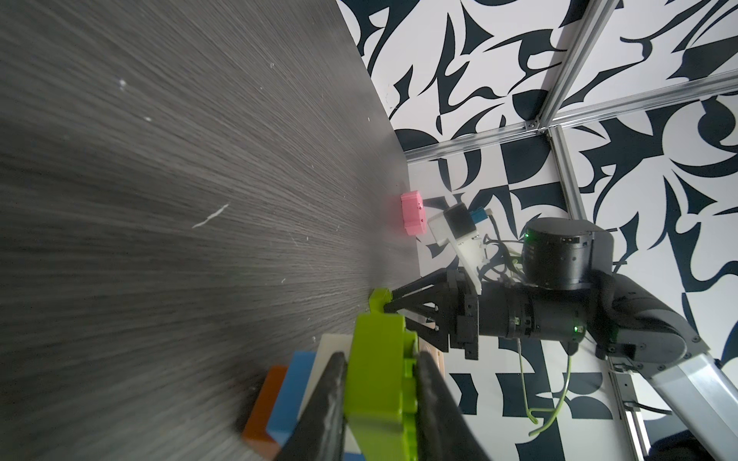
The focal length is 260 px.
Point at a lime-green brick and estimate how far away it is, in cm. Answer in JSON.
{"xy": [380, 400], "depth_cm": 7.4}
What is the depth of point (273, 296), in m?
0.16
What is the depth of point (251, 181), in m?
0.15
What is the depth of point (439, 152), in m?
0.84
